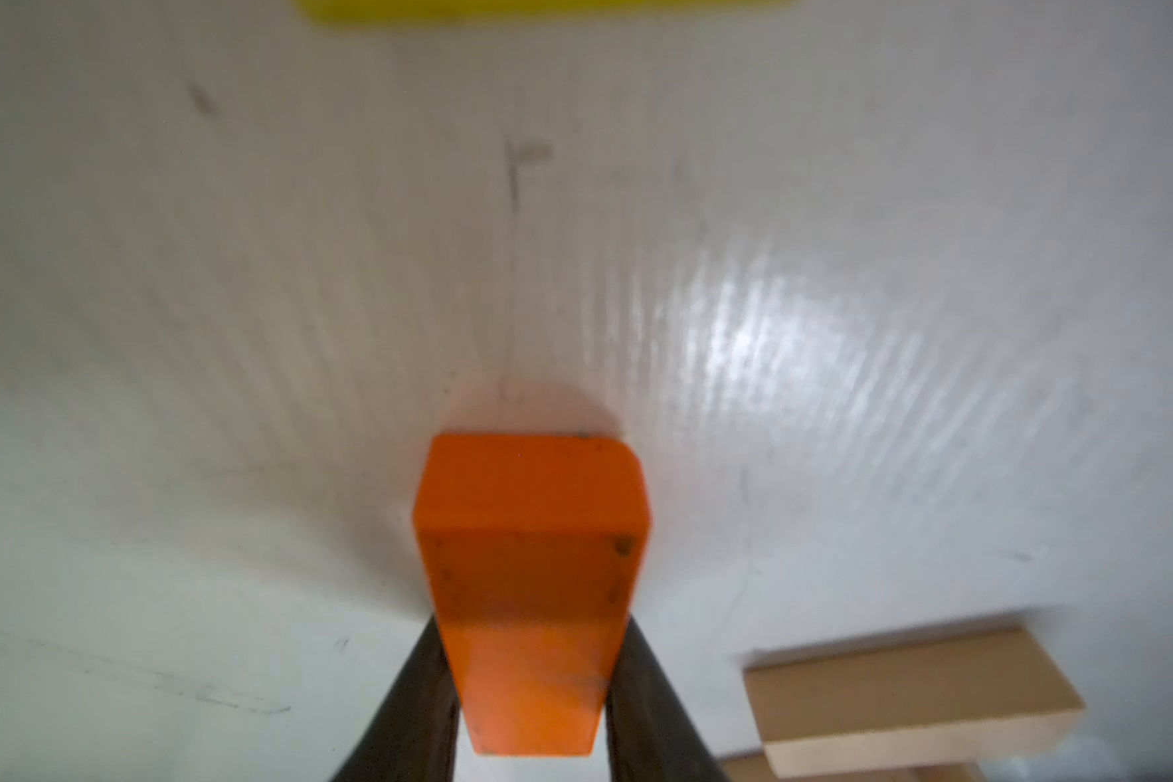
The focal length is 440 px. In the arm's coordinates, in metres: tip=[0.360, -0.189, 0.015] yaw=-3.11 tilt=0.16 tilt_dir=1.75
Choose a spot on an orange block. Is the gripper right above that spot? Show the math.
Orange block: pixel (546, 567)
Going straight down, the gripper lands at: (532, 632)
Error right in the picture ≈ 0.001 m
Error up in the picture ≈ 0.044 m
Picture right, in the arm's axes = (cos(yaw), sin(yaw)) = (cos(-3.11), sin(-3.11)) = (-1.000, -0.032)
Picture up, in the arm's axes = (-sin(yaw), cos(yaw)) = (0.032, -1.000)
Move = error right × picture right + error up × picture up = 0.001 × (-1.000, -0.032) + 0.044 × (0.032, -1.000) = (0.000, -0.044) m
Goal = tip + move = (0.360, -0.189) + (0.000, -0.044) = (0.360, -0.233) m
Distance to move = √(0.000² + (-0.044)²) = 0.044 m
Lined up (within 0.02 m)? 0.044 ≥ 0.02, so no
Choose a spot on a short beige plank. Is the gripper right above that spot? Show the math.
Short beige plank: pixel (976, 697)
Going straight down, the gripper lands at: (532, 632)
Error right in the picture ≈ 0.091 m
Error up in the picture ≈ -0.006 m
Picture right, in the arm's axes = (cos(yaw), sin(yaw)) = (cos(-3.11), sin(-3.11)) = (-1.000, -0.032)
Picture up, in the arm's axes = (-sin(yaw), cos(yaw)) = (0.032, -1.000)
Move = error right × picture right + error up × picture up = 0.091 × (-1.000, -0.032) + (-0.006) × (0.032, -1.000) = (-0.091, 0.003) m
Goal = tip + move = (0.360, -0.189) + (-0.091, 0.003) = (0.269, -0.186) m
Distance to move = √((-0.091)² + 0.003²) = 0.091 m
Lined up (within 0.02 m)? 0.091 ≥ 0.02, so no
